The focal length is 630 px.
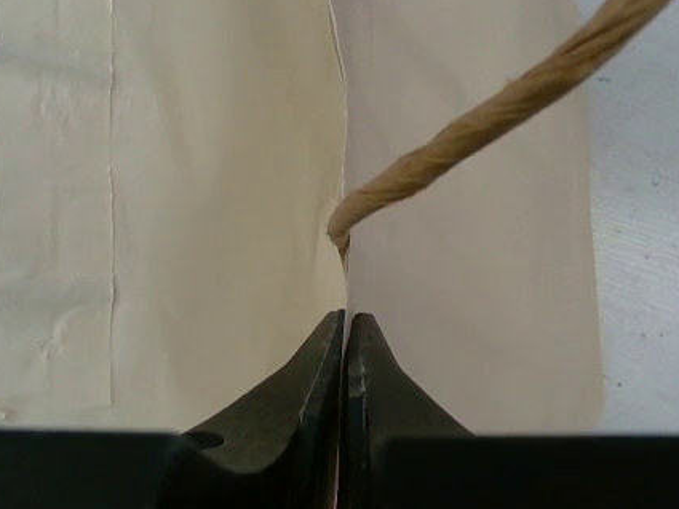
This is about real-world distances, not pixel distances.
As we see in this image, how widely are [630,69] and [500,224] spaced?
0.14 meters

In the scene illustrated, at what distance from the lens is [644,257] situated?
1.278 ft

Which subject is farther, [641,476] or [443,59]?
[443,59]

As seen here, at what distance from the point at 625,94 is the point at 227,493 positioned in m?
0.43

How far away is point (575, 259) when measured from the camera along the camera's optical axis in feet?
1.31

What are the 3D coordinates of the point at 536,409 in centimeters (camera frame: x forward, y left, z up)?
(38.4, -12.3, -9.7)

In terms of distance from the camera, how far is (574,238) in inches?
15.72

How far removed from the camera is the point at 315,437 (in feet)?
0.25

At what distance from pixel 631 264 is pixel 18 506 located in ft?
1.36

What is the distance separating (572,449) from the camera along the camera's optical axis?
0.109 feet

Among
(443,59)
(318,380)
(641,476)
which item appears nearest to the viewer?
(641,476)

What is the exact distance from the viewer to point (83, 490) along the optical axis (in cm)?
3.3

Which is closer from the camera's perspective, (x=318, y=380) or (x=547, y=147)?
(x=318, y=380)

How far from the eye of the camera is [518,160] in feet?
1.28

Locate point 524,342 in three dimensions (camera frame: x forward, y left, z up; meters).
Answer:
(0.386, -0.116, -0.055)

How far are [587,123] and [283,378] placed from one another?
0.37 m

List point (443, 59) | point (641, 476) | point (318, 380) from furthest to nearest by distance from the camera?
point (443, 59) > point (318, 380) > point (641, 476)

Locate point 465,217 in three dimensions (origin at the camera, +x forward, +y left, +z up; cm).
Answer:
(37.4, -7.6, 2.2)

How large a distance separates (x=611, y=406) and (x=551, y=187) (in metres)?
0.14

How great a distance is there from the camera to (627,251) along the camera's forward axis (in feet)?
1.29

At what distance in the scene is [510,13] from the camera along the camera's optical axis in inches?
15.67

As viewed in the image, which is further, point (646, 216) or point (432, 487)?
point (646, 216)

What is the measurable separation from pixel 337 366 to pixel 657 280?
1.115ft
